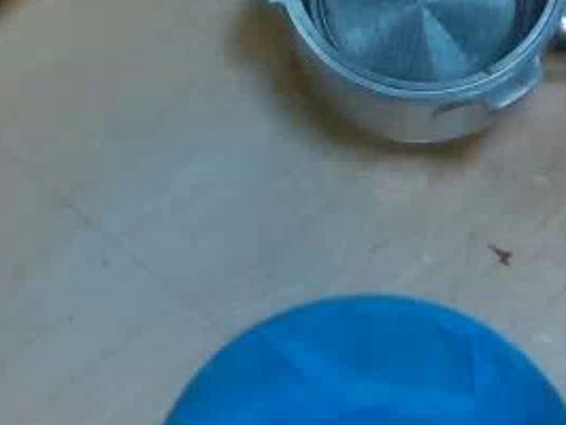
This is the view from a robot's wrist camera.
Question: From this vantage point, how far off is the spot at pixel [184, 232] in metres? Round it. Reply in plain English.
Answer: The z-distance from the camera to the spot at pixel [184, 232] is 0.29 meters.

Question: Any idea how far the spot at pixel [373, 185] is from the spot at pixel [354, 364] in metres? Round it. Reply in plain English.
Answer: The straight-line distance between the spot at pixel [373, 185] and the spot at pixel [354, 364] is 0.16 meters.

Question: Please tell me the depth of the spot at pixel [54, 88] as seen from the camera. [metres] Round it. Reply in plain English.
Answer: Along the camera's viewing axis, the spot at pixel [54, 88] is 0.30 meters out.

Question: Range to the blue tamper seen at [364, 411] in metres? Round it. Reply in plain English.
Answer: The camera depth at the blue tamper seen at [364, 411] is 0.13 meters.

Question: Please tell me whether the spot at pixel [354, 364] or the spot at pixel [11, 415] is farther from the camera. Reply in plain English.
Answer: Between the spot at pixel [354, 364] and the spot at pixel [11, 415], the object deeper in the scene is the spot at pixel [11, 415].

Question: At what distance from the camera does the spot at pixel [373, 185] appear in metres? Round it. Reply in plain English.
Answer: The z-distance from the camera to the spot at pixel [373, 185] is 0.29 meters.

Question: How far into the scene is the spot at pixel [150, 336], counting from the camera in metres? Round it. Reply in plain English.
Answer: The spot at pixel [150, 336] is at a depth of 0.28 meters.

